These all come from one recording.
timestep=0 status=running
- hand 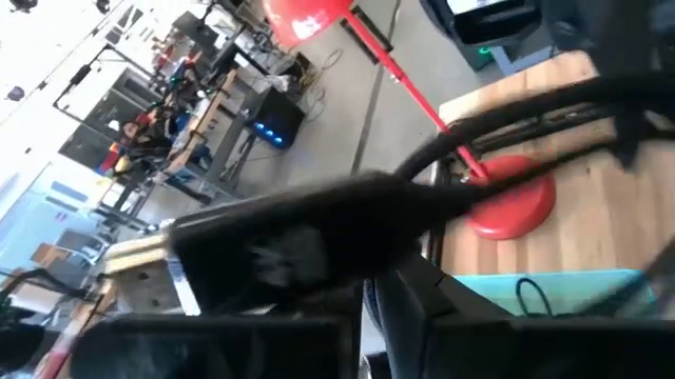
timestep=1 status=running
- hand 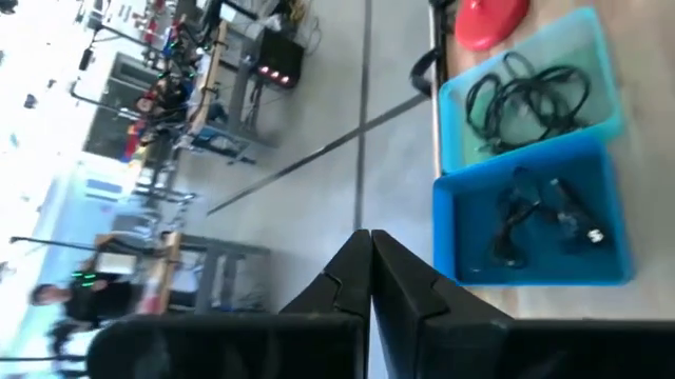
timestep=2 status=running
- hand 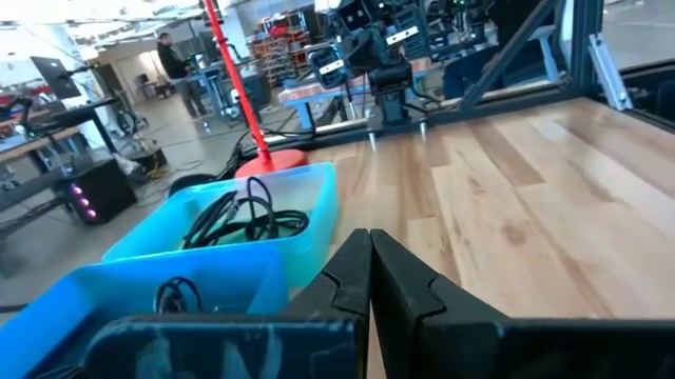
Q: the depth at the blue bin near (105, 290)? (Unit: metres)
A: 0.38
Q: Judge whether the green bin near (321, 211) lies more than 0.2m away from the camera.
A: yes
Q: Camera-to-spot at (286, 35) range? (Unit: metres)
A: 5.03
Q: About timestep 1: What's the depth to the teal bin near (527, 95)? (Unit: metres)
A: 0.56
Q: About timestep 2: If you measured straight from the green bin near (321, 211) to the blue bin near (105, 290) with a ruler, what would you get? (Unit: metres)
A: 0.26
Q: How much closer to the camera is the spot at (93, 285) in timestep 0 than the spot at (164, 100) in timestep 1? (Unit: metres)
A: 0.94
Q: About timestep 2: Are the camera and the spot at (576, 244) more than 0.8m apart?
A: no
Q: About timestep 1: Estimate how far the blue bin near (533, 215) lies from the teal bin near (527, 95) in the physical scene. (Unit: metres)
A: 0.20
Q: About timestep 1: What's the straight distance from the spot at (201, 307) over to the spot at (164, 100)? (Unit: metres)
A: 2.29
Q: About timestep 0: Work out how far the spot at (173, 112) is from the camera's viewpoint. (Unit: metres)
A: 3.67
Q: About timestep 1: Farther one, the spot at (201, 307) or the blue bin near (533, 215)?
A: spot at (201, 307)
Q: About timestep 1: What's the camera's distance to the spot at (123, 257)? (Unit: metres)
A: 3.08
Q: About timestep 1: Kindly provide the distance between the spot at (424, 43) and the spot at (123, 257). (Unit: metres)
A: 3.09
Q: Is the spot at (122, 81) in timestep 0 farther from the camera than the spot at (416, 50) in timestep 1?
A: yes
